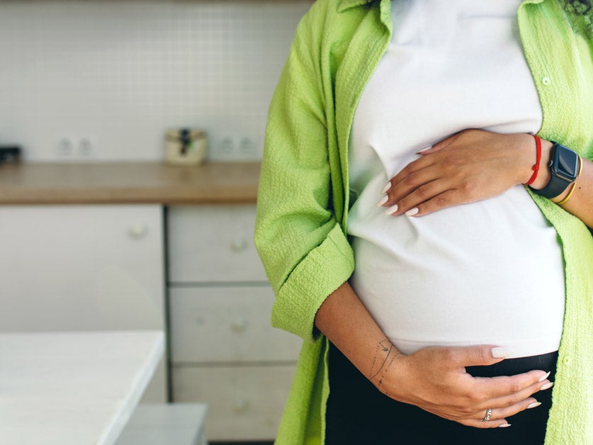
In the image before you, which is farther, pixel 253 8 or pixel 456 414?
pixel 253 8

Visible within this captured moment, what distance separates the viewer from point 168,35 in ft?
9.40

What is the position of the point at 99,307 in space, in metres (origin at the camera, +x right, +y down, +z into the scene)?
(-0.58, 0.25, 2.43)

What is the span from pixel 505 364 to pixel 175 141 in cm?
197

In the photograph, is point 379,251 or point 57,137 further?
point 57,137

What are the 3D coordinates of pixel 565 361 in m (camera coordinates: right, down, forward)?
(0.34, 0.17, 1.03)

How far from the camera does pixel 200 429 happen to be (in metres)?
1.75

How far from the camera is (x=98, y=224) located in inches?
93.3

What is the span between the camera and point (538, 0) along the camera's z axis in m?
1.06

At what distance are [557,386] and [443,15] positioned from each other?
51 cm

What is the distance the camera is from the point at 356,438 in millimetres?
1127

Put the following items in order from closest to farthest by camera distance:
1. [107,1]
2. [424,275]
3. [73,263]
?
[424,275], [73,263], [107,1]

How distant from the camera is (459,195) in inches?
41.0

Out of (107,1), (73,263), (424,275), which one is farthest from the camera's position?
(107,1)

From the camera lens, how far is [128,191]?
234 cm

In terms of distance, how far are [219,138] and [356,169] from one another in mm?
1831

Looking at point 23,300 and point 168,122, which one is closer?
point 23,300

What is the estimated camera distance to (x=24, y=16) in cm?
287

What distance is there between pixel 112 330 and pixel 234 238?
0.48 m

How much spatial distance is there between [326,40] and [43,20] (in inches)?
78.7

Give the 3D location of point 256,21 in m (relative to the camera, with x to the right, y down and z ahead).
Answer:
(-0.14, -0.70, 2.87)

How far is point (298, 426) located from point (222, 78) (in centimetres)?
187

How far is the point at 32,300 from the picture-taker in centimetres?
242
